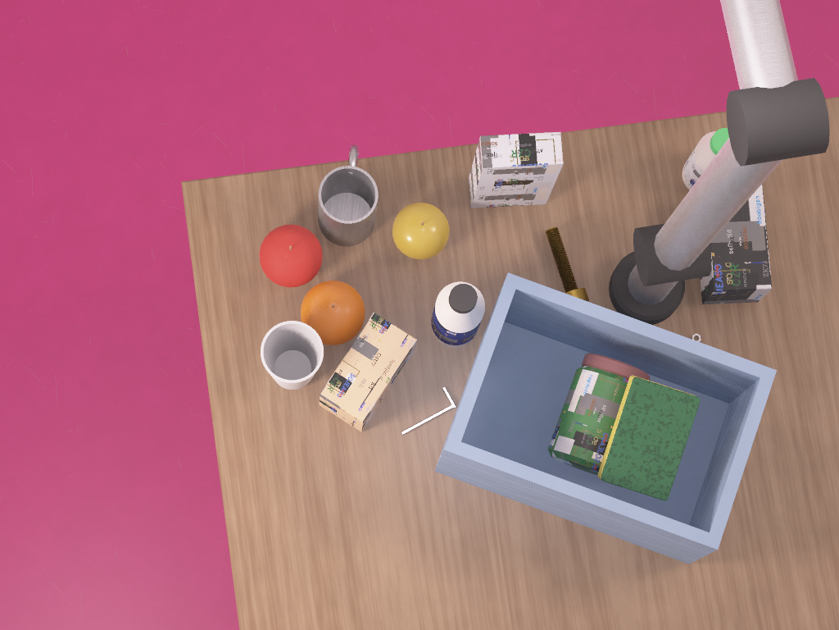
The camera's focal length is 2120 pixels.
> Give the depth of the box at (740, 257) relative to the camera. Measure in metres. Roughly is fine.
2.3 metres
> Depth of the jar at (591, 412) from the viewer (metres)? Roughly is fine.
2.2 metres
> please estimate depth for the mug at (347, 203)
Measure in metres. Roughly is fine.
2.4 metres
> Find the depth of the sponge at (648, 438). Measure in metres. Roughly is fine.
2.2 metres
